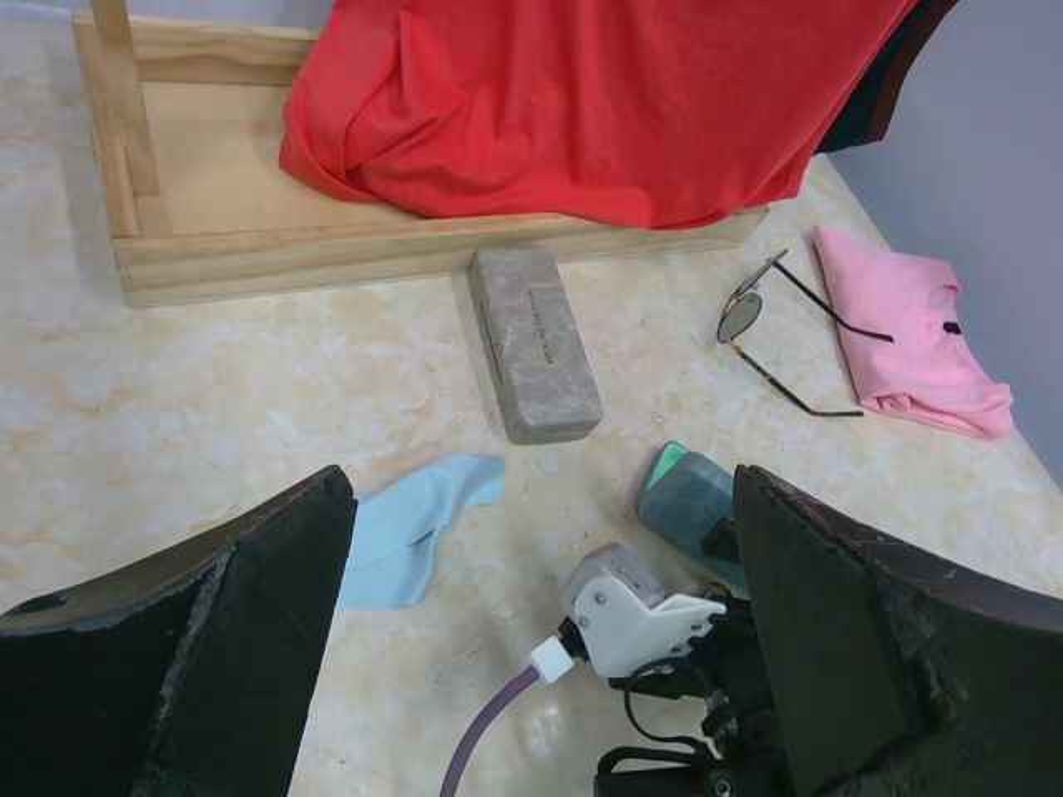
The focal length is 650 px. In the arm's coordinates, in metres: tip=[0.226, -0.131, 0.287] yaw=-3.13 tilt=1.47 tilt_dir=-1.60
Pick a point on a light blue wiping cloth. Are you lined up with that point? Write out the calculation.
Light blue wiping cloth: pixel (401, 523)
Spot straight below the gripper: (389, 691)
Error right in the image ≈ -0.008 m
Error up in the image ≈ 0.094 m
Image right, in the arm's axes = (cos(yaw), sin(yaw)) = (cos(-3.13), sin(-3.13)) = (-1.000, -0.012)
Image up, in the arm's axes = (-sin(yaw), cos(yaw)) = (0.012, -1.000)
Move = error right * image right + error up * image up = -0.008 * (-1.000, -0.012) + 0.094 * (0.012, -1.000) = (0.009, -0.094) m
New position = tip + move = (0.226, -0.131) + (0.009, -0.094) = (0.235, -0.225) m
Distance to move = sqrt(0.009^2 + (-0.094)^2) = 0.094 m
Lined up (within 0.02 m)? 0.094 >= 0.02, so no
